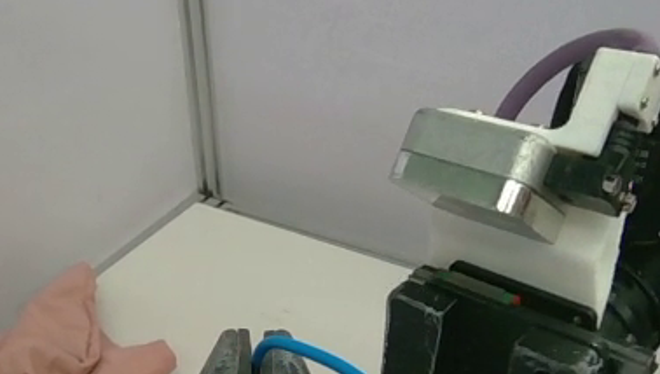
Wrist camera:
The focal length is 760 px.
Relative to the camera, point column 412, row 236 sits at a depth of 1057 mm.
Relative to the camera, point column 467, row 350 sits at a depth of 246 mm.
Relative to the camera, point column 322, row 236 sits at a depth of 1122 mm.
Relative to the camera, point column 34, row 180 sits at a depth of 867 mm.
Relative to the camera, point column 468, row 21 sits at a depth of 887 mm.
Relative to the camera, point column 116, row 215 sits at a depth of 1016 mm.
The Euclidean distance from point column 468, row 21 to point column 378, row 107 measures 164 mm.
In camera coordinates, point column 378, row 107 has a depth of 990 mm.
